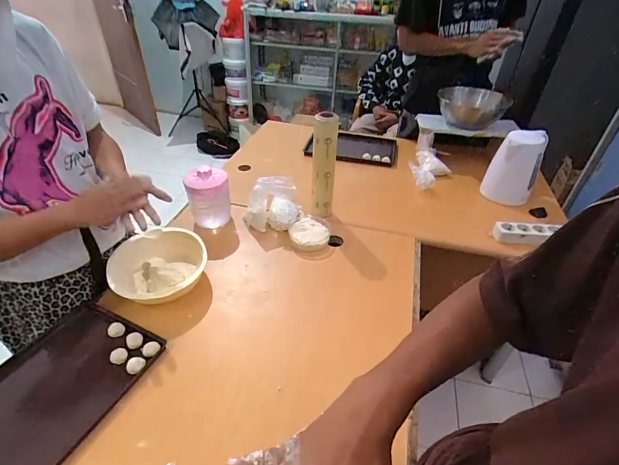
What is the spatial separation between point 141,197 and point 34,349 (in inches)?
15.16

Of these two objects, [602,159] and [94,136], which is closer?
[94,136]

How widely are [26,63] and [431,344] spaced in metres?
0.855

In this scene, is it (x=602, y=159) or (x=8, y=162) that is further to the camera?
(x=602, y=159)

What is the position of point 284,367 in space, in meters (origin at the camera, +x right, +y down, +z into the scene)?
(-0.058, 0.310, 0.800)

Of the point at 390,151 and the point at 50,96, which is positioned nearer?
the point at 50,96

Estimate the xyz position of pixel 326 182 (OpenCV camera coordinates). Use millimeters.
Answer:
(52, -152, 1063)

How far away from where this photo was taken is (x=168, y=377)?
68.8 centimetres

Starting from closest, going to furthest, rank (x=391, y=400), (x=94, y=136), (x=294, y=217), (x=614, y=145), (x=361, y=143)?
(x=391, y=400), (x=94, y=136), (x=294, y=217), (x=361, y=143), (x=614, y=145)

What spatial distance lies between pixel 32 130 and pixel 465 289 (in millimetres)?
822

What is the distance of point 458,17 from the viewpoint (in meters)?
1.360

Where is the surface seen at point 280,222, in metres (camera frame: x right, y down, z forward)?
(-0.086, -0.028, 1.013)

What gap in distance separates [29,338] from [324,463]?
80.4cm

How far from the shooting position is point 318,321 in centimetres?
86.2

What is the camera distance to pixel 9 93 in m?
0.637

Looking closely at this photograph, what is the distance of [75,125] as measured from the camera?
0.770 meters

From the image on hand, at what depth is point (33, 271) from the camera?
70.8 centimetres

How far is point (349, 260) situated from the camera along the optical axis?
3.126 ft

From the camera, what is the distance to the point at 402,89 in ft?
8.616

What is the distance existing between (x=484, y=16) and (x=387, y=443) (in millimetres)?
1622

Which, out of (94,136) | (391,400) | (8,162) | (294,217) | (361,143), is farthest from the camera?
(361,143)

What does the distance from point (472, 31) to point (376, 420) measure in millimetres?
1593

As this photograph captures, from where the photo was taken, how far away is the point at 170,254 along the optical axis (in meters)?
0.924
